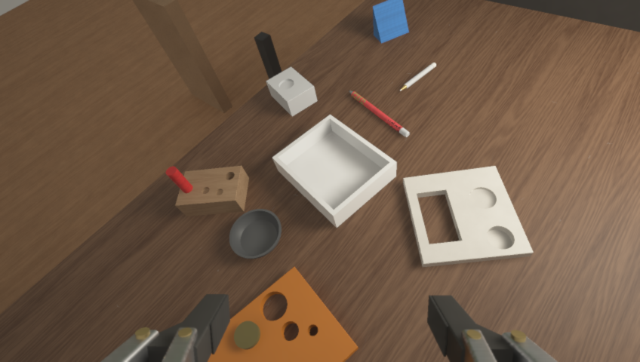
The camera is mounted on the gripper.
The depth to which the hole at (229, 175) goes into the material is 1.1 centimetres.
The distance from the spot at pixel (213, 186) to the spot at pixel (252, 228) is 8.5 centimetres.
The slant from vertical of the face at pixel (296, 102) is 0 deg.
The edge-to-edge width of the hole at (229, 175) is 1.5 centimetres.
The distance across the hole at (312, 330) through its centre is 1.2 centimetres.
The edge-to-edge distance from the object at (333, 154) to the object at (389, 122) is 6.2 centimetres.
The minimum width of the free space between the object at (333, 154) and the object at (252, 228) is 5.1 centimetres.
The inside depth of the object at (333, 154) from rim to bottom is 2.8 centimetres.
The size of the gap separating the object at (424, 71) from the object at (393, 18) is 11.3 centimetres.
